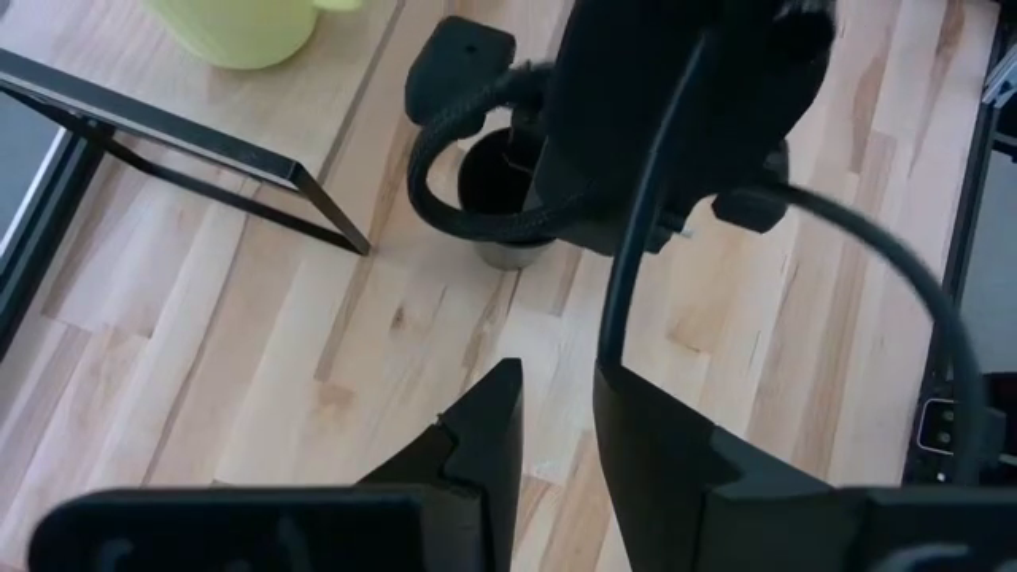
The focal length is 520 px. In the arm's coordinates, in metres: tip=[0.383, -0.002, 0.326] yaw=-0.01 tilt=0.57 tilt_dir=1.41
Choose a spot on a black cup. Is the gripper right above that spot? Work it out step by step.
Black cup: pixel (499, 177)
Going straight down, the gripper lands at: (490, 398)
Error right in the picture ≈ 0.001 m
Error up in the picture ≈ 0.144 m
Picture right, in the arm's axes = (cos(yaw), sin(yaw)) = (cos(-0.01), sin(-0.01)) = (1.000, -0.010)
Picture up, in the arm's axes = (-sin(yaw), cos(yaw)) = (0.010, 1.000)
Move = error right × picture right + error up × picture up = 0.001 × (1.000, -0.010) + 0.144 × (0.010, 1.000) = (0.002, 0.144) m
Goal = tip + move = (0.383, -0.002) + (0.002, 0.144) = (0.385, 0.142) m
Distance to move = √(0.002² + 0.144²) = 0.144 m
Lined up (within 0.02 m)? 0.144 ≥ 0.02, so no
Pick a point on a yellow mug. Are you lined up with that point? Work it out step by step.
Yellow mug: pixel (242, 34)
Going straight down, the gripper lands at: (490, 398)
Error right in the picture ≈ -0.134 m
Error up in the picture ≈ 0.176 m
Picture right, in the arm's axes = (cos(yaw), sin(yaw)) = (cos(-0.01), sin(-0.01)) = (1.000, -0.010)
Picture up, in the arm's axes = (-sin(yaw), cos(yaw)) = (0.010, 1.000)
Move = error right × picture right + error up × picture up = -0.134 × (1.000, -0.010) + 0.176 × (0.010, 1.000) = (-0.132, 0.177) m
Goal = tip + move = (0.383, -0.002) + (-0.132, 0.177) = (0.251, 0.175) m
Distance to move = √((-0.132)² + 0.177²) = 0.221 m
Lined up (within 0.02 m)? 0.221 ≥ 0.02, so no
